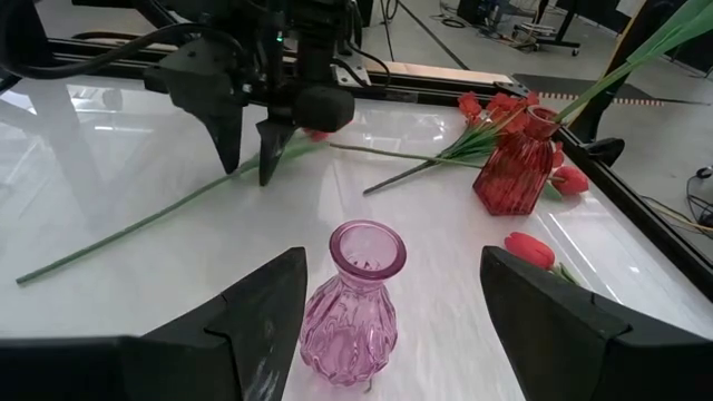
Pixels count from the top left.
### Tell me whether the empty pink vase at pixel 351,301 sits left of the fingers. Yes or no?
yes

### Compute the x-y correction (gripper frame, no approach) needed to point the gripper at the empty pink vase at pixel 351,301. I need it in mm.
Left 16mm, down 57mm.

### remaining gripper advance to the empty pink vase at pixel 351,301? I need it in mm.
Roughly 60mm.

